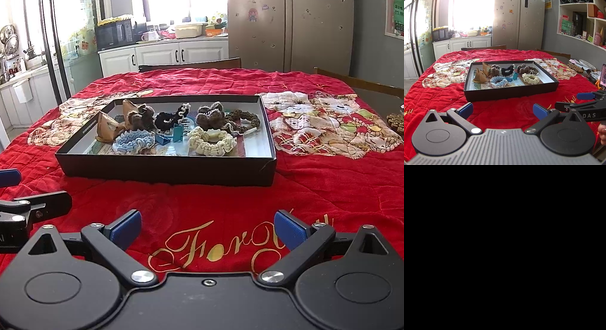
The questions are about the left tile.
3D distance between the light blue scrunchie at (134, 142) and the spot at (32, 80) (cm): 289
the shallow black box at (168, 171) observed depth (cm): 27
camera range to the light blue scrunchie at (134, 142) (cm): 32
